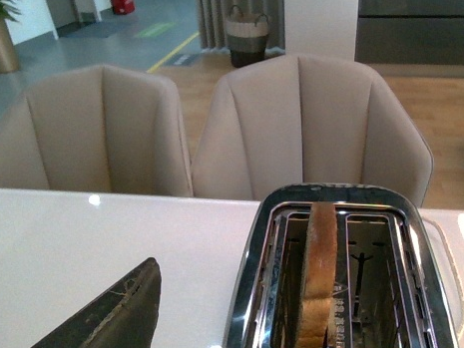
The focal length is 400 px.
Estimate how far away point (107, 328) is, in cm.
7.4
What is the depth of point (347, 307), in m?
0.276
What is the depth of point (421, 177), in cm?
83.6
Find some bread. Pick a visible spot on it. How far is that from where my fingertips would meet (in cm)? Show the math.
Where the fingertips would meet: at (321, 275), depth ~ 10.0 cm
Bread: at (320, 255), depth ~ 27.7 cm
Ahead = object depth - fingertip depth = 27.7 - 10.0 = 17.7 cm
Right of the fingertips ~ 1.3 cm
Down from the fingertips ~ 2.6 cm
Straight-line distance = sqrt(ahead**2 + right**2 + down**2) = sqrt(17.7**2 + 1.3**2 + 2.6**2) = 17.9 cm
